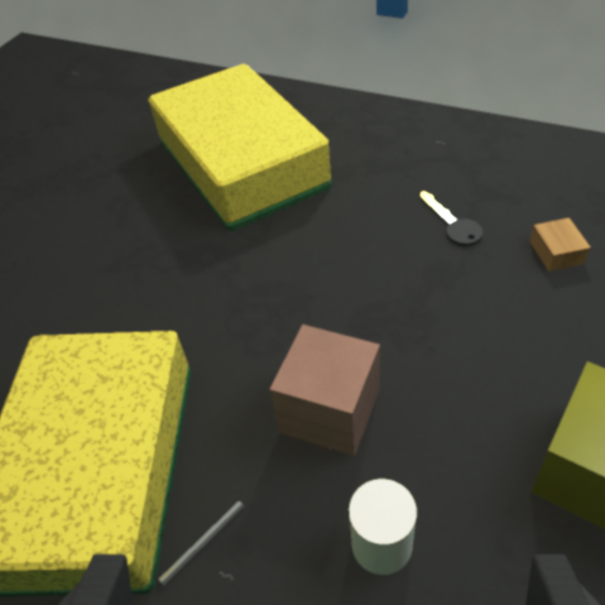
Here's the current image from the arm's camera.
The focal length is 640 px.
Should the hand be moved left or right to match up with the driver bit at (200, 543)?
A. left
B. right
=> A
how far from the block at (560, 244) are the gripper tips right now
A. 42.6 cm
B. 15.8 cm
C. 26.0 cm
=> C
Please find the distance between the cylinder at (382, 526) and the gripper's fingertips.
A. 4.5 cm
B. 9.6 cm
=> B
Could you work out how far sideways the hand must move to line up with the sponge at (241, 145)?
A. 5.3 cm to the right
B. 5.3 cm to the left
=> B
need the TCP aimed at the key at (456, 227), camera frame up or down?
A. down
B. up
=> B
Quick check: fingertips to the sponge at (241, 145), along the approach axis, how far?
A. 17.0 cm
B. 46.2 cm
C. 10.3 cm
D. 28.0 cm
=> D
